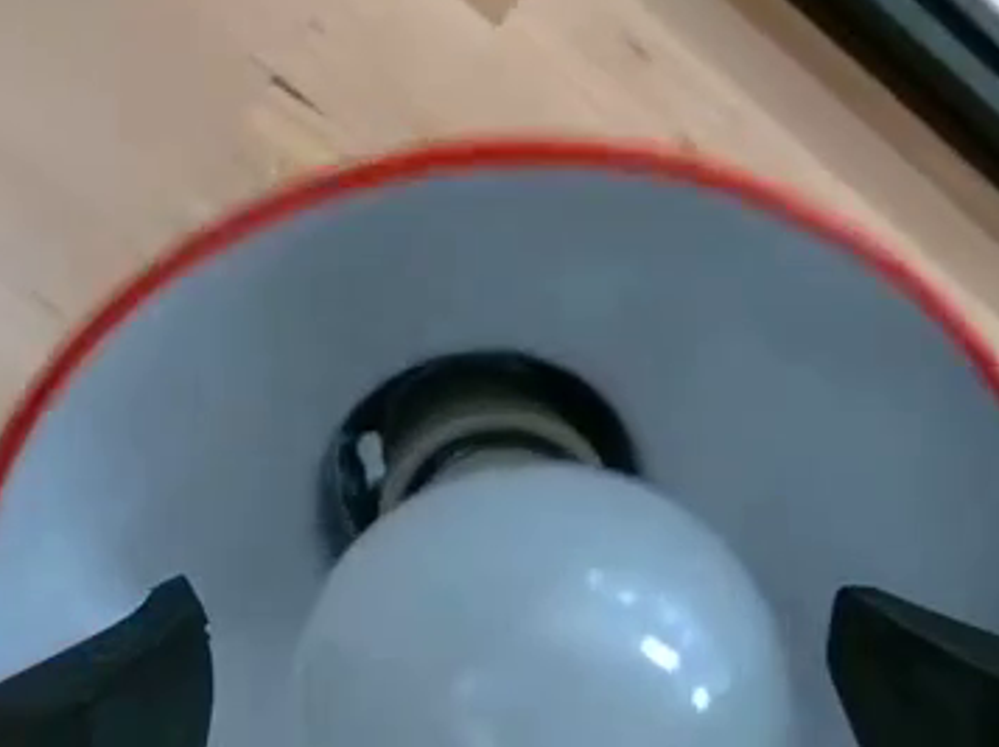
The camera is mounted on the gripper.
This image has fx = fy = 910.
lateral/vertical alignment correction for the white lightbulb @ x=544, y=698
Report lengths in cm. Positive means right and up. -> +0.0, -0.2
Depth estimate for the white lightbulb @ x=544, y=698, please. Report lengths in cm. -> 9.9
